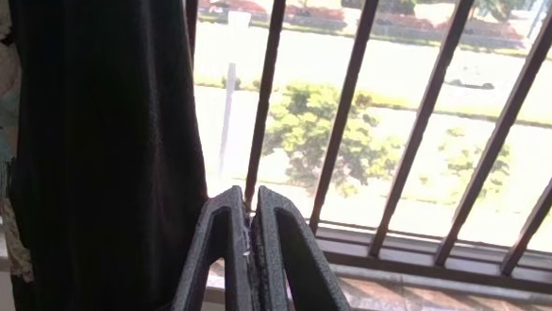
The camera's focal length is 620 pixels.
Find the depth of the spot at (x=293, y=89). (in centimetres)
I'd estimate 103.7 cm.

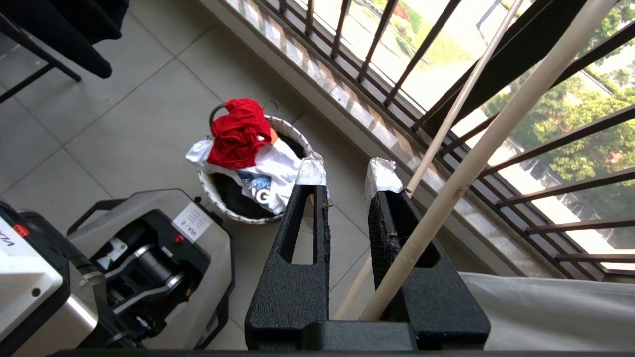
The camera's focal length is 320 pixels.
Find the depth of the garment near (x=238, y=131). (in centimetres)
I'd estimate 97.3 cm.

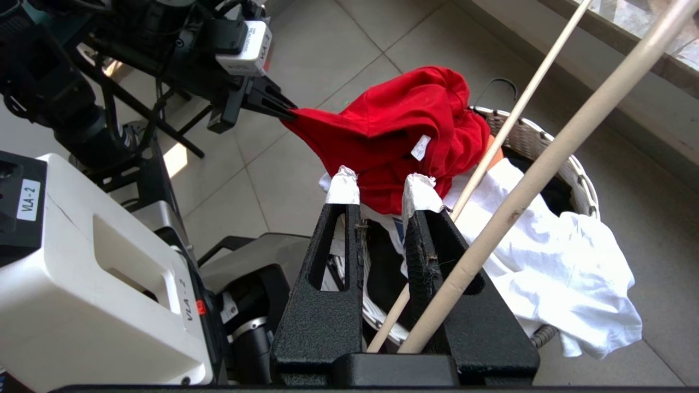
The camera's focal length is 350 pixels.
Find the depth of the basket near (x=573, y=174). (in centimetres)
I'd estimate 43.9 cm.

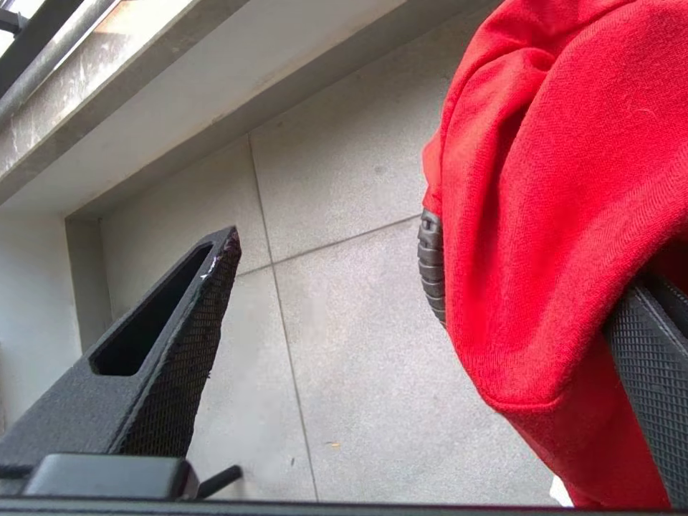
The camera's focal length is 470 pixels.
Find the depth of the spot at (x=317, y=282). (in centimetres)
I'd estimate 75.8 cm.

